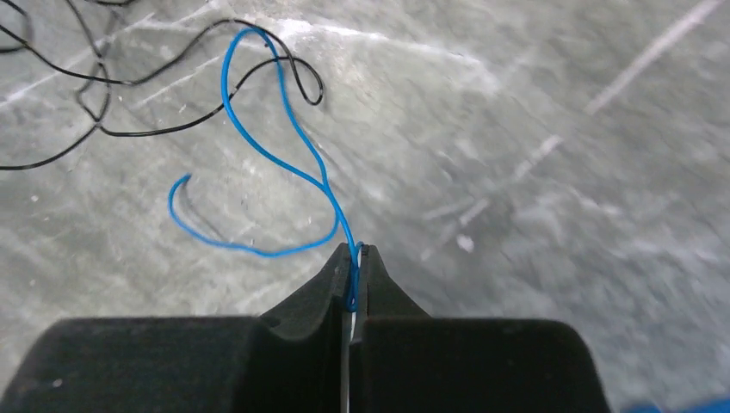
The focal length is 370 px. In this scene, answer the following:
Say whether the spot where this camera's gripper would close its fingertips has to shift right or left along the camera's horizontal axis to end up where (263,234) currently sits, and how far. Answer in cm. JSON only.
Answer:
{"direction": "left", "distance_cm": 4.5}

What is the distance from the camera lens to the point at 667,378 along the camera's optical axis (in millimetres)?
178

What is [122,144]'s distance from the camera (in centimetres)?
17.3

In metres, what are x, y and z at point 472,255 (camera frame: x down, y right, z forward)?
(0.024, 0.046, 0.173)

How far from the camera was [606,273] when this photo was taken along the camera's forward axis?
171 millimetres

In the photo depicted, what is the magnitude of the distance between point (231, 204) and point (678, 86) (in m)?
0.201

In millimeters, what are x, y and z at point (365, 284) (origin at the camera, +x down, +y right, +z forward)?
(21, -2, 98)

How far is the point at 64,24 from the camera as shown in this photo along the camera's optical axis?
16.4 cm

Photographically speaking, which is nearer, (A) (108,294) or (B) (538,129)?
(B) (538,129)

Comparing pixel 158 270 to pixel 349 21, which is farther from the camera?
pixel 158 270

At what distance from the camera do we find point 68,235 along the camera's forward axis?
0.183 metres

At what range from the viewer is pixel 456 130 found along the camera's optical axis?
0.534 feet

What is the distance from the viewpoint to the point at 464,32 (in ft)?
0.509

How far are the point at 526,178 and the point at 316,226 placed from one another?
9.7cm

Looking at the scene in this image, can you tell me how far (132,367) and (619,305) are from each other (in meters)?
0.200

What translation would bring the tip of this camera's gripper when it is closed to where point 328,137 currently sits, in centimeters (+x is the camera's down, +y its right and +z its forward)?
(-4.9, -1.4, 1.7)

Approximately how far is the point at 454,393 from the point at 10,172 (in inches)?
9.32

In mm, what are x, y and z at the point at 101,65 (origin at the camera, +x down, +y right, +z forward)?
(-63, -122, 167)

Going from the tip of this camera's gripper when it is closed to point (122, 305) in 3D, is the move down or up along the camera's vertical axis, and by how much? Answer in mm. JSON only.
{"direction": "down", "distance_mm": 33}

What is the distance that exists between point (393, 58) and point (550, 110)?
7.1 centimetres

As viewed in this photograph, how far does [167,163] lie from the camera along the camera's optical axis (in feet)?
0.568

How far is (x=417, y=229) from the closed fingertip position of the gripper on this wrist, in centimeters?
3.6

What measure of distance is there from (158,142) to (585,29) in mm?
192

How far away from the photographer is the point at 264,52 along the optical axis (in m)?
0.161
